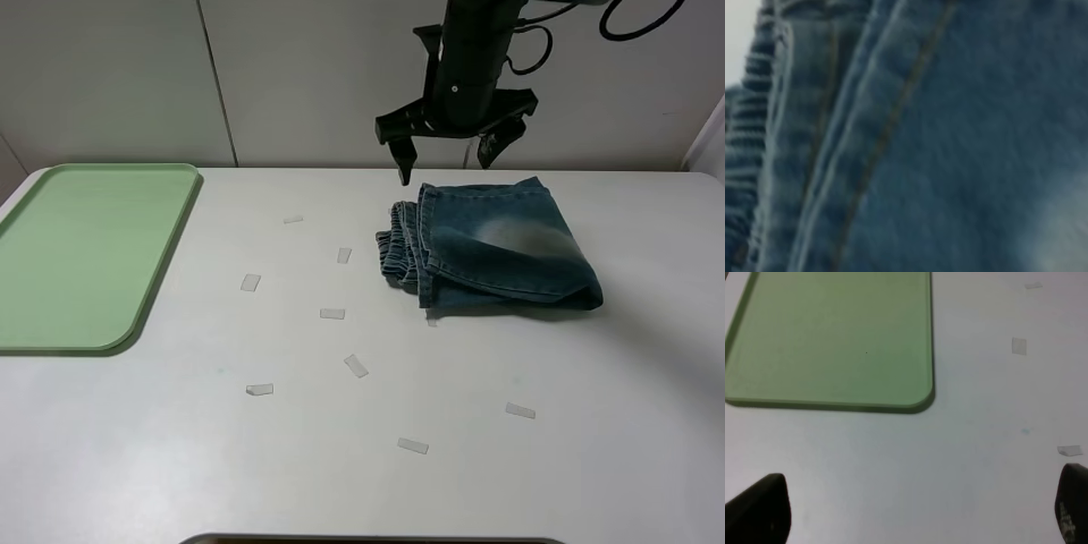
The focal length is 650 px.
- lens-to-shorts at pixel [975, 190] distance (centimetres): 23
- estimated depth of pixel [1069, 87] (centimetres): 24
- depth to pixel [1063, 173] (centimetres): 24
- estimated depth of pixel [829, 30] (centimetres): 21
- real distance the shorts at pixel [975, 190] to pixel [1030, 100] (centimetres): 4
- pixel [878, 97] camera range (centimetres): 22
